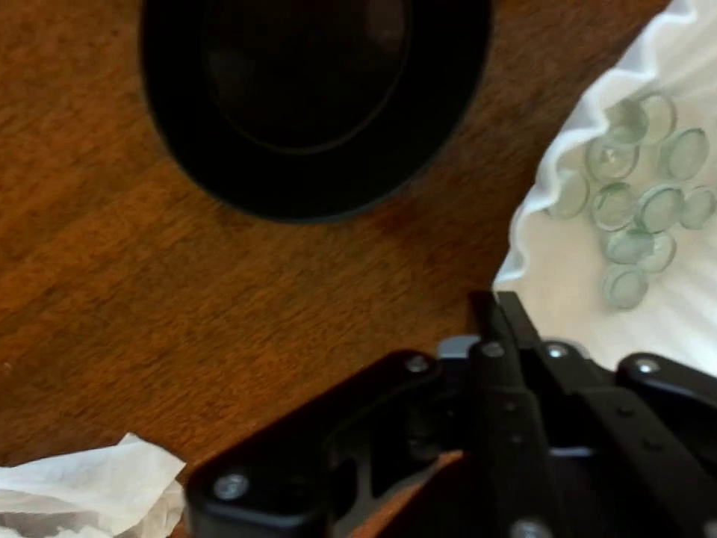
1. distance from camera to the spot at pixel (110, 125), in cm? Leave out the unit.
16.8
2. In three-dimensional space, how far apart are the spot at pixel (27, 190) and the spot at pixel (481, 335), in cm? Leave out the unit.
14.0
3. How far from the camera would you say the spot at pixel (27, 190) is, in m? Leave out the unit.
0.171
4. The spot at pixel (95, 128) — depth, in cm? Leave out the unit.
16.7
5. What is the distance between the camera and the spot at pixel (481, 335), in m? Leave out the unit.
0.139
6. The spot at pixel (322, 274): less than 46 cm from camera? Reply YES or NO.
YES
